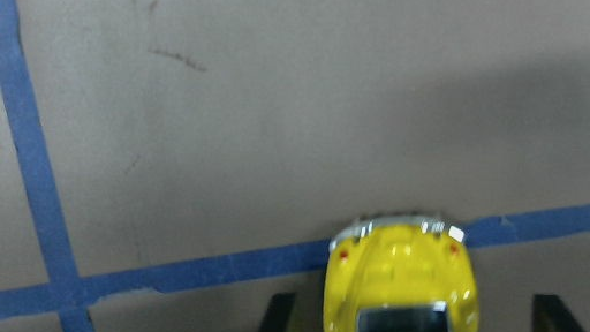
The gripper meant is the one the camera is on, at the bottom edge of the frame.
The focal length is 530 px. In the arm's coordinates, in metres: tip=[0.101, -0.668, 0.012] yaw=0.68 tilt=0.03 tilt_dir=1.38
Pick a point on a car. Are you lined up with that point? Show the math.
Car: at (400, 301)
Where the gripper would land: (413, 319)
Gap right in the image ≈ -0.005 m
Gap up in the image ≈ 0.011 m
Image right, in the arm's axes = (cos(yaw), sin(yaw)) = (cos(0.68), sin(0.68)) = (0.778, 0.629)
Image up, in the arm's axes = (-sin(yaw), cos(yaw)) = (-0.629, 0.778)
Move = gap right × image right + gap up × image up = -0.005 × (0.778, 0.629) + 0.011 × (-0.629, 0.778) = (-0.011, 0.005) m
New position = tip + move = (0.101, -0.668) + (-0.011, 0.005) = (0.090, -0.663) m
Length of the move = √((-0.011)² + 0.005²) = 0.012 m
Lined up (within 0.02 m)? 0.012 < 0.02, so yes
